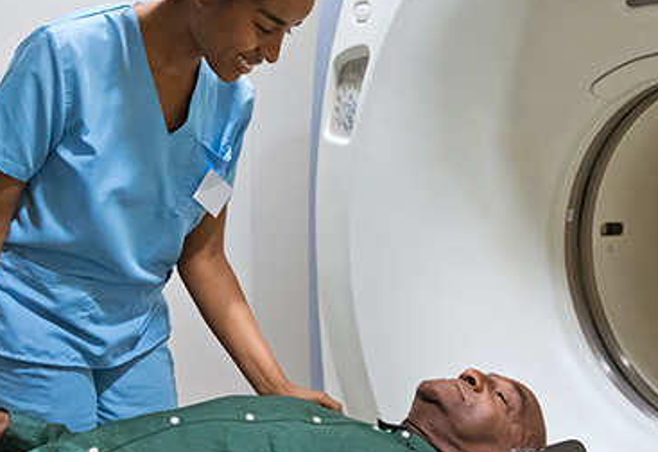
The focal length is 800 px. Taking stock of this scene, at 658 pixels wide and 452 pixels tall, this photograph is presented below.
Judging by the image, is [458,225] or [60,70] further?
[458,225]

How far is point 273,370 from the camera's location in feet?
4.03

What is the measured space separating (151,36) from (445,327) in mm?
595

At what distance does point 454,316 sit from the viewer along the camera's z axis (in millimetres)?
1212

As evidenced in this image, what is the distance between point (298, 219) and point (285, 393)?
0.90 m

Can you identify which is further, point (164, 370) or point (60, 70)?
point (164, 370)

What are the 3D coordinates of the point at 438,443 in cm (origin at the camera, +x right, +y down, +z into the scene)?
(15, 30, 112)

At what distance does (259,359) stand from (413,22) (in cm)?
55

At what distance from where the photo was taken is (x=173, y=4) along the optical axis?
1.03m

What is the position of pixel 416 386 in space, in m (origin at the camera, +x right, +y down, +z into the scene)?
(0.13, 0.24, 1.22)

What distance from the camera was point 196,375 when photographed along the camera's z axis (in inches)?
80.7

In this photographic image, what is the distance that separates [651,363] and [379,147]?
61 cm

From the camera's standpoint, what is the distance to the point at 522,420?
3.69 ft

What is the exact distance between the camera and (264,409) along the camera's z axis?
3.32ft

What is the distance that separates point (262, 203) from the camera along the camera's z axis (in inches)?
79.4

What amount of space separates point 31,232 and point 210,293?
0.31 m

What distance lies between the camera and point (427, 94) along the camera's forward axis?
1159mm

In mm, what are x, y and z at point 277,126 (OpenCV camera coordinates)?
(-129, -247, 1984)

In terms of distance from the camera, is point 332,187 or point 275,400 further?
point 332,187

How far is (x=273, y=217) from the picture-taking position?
204 centimetres

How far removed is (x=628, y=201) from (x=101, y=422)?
961 millimetres
